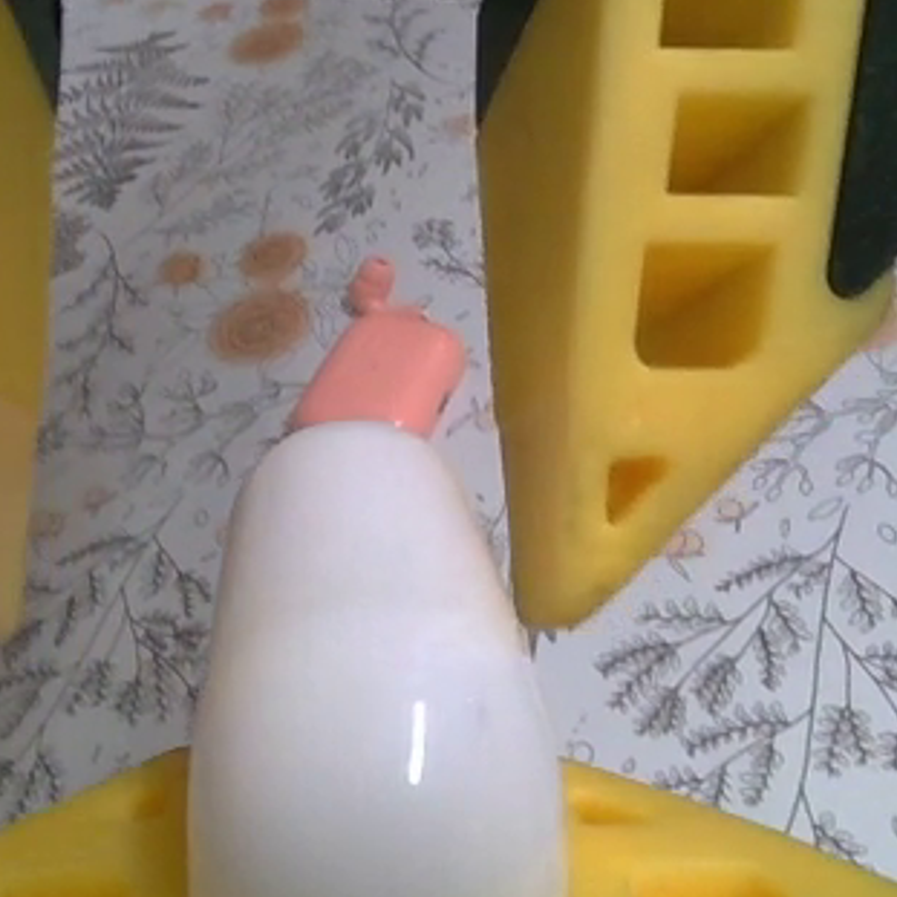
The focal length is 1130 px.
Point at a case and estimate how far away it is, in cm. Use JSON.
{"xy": [364, 716], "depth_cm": 5.9}
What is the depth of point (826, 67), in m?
0.083
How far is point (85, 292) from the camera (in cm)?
45.9
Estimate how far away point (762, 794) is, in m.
0.264
